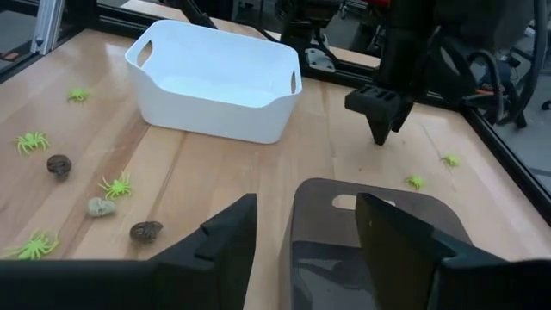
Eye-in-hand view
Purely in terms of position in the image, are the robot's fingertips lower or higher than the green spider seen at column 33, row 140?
lower
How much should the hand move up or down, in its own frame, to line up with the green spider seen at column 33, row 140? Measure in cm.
3.0cm down
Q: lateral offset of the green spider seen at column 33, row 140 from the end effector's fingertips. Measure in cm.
26.3cm left
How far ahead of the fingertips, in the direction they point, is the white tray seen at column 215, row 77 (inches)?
roughly 13.5in
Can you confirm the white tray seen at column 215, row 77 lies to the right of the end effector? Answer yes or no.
no
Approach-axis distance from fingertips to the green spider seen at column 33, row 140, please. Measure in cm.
roughly 17.6cm
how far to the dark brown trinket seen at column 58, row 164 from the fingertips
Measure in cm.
roughly 26.2cm
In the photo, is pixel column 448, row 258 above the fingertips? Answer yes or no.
no
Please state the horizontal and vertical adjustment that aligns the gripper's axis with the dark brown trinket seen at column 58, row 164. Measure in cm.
21.6cm left, then 4.2cm down
